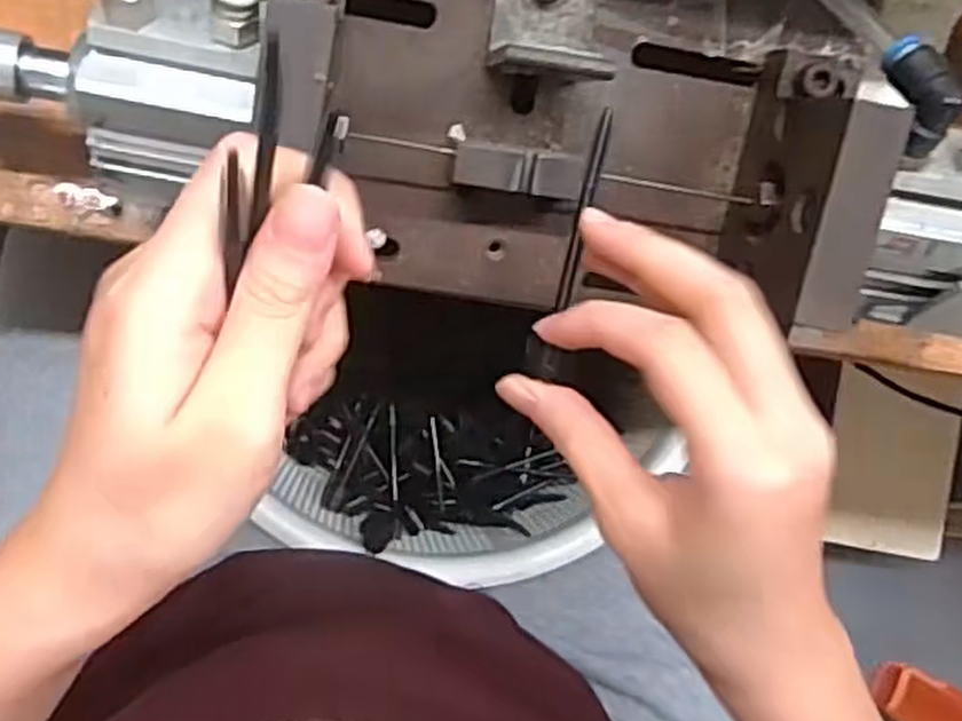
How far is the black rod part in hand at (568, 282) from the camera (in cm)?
28.2
